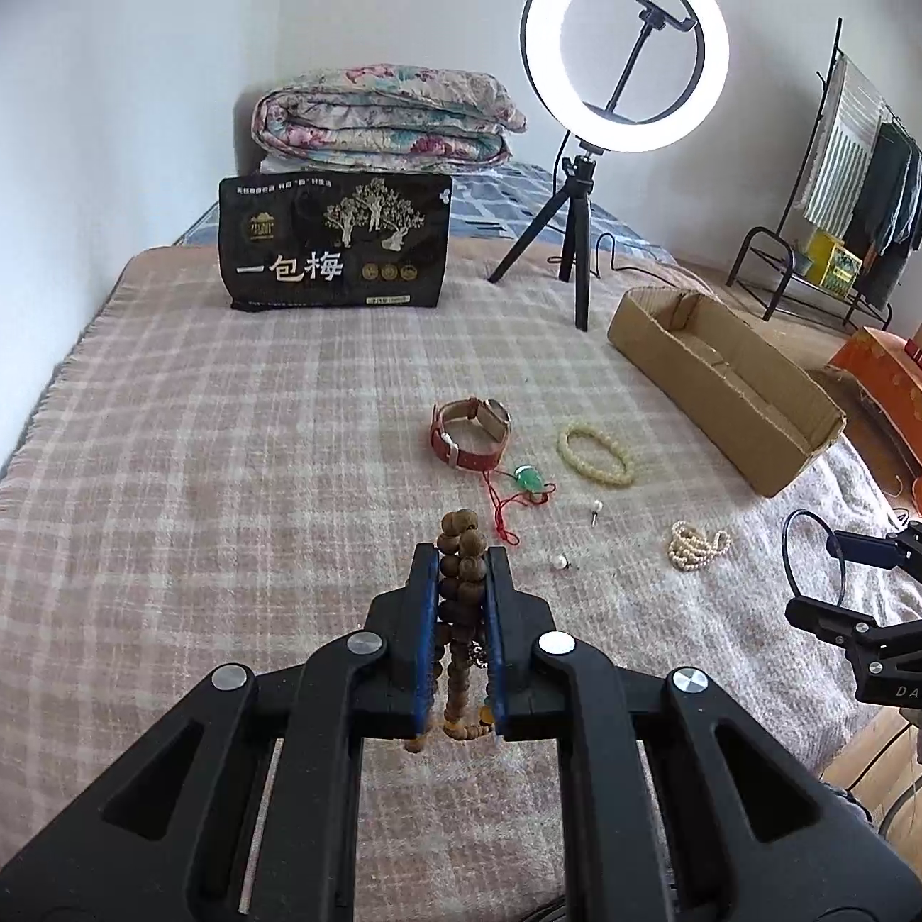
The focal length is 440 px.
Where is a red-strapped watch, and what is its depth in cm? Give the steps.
Position in the image: (489, 414)
Opposite edges: (430, 427), (508, 438)
Size in the image = sqrt((508 - 430)^2 + (438 - 427)^2) = 79 px
True size ≈ 6.0 cm
Depth = focal length * true size / size in the image = 440 * 6.0 / 79 = 33.4 cm
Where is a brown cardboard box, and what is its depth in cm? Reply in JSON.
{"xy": [748, 376], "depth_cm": 45.0}
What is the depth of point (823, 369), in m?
1.37
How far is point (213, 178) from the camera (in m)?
0.73
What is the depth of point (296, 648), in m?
0.20
